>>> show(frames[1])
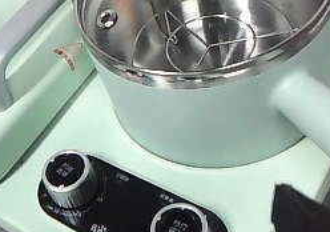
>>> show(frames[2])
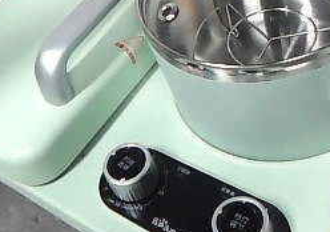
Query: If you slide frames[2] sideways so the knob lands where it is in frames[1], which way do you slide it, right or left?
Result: left
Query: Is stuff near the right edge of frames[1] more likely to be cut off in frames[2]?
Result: yes
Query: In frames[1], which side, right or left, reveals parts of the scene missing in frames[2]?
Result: right
